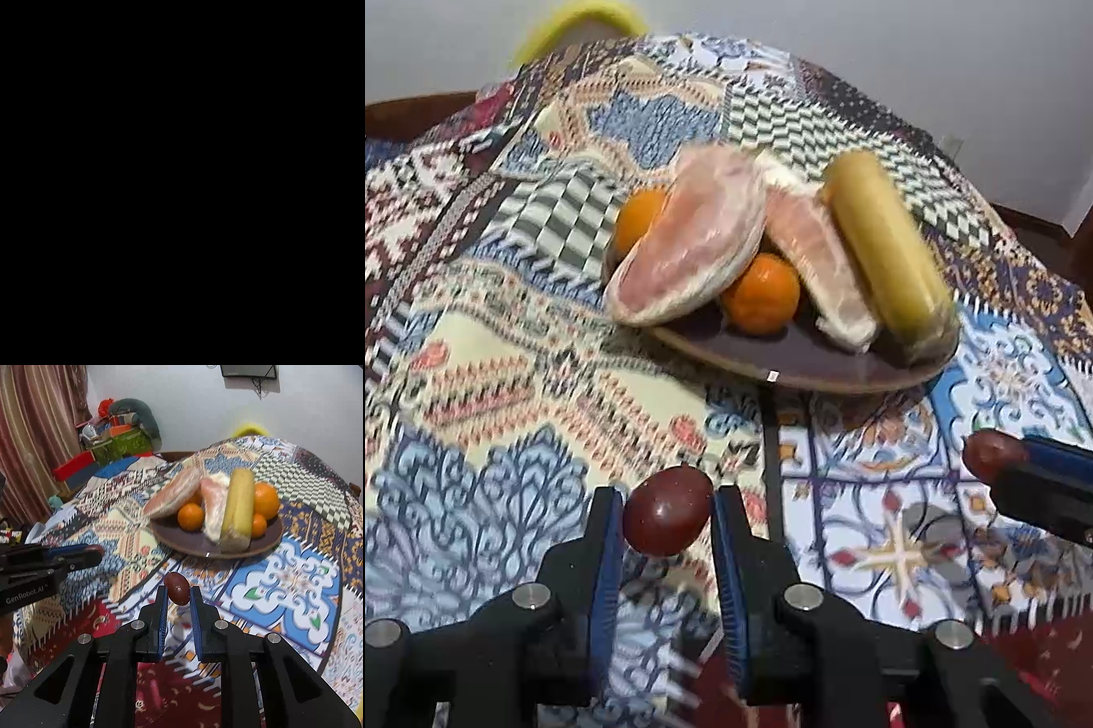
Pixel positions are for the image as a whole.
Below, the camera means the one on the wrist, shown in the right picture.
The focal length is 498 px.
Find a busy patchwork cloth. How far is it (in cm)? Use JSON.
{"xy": [476, 358], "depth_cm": 18.1}
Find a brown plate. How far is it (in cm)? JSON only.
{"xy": [798, 358], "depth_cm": 22.1}
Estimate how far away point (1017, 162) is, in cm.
147.6
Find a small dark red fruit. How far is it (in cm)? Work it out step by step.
Location: (667, 511)
Edge pixels: (668, 468), (668, 557)
Size in pixels = 557 - 468 = 89 px
Physical size ≈ 2.2 cm
Depth = focal length * physical size / size in pixels = 498 * 2.2 / 89 = 12.3 cm
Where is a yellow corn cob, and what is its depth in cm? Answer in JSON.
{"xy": [886, 244], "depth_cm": 21.0}
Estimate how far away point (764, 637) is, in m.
0.072
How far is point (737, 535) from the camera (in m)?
0.098
